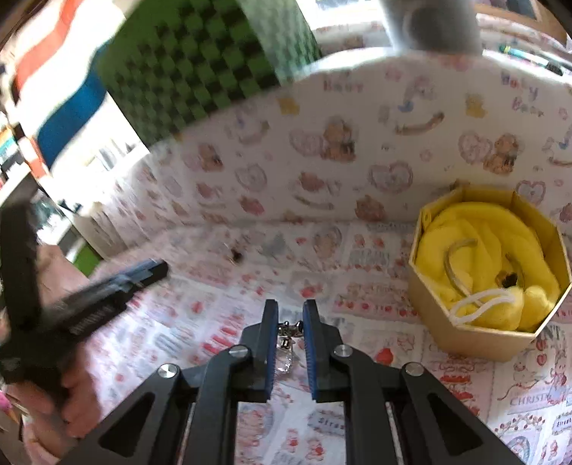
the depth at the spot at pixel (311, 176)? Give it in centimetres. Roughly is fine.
20 cm

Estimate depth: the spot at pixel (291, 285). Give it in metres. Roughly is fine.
0.19 m

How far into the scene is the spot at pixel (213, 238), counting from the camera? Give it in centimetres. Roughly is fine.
29 cm

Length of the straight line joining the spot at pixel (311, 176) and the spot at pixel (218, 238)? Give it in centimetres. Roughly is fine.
14 cm

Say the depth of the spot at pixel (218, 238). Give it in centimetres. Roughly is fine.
28 cm

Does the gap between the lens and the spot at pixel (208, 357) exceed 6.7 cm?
yep

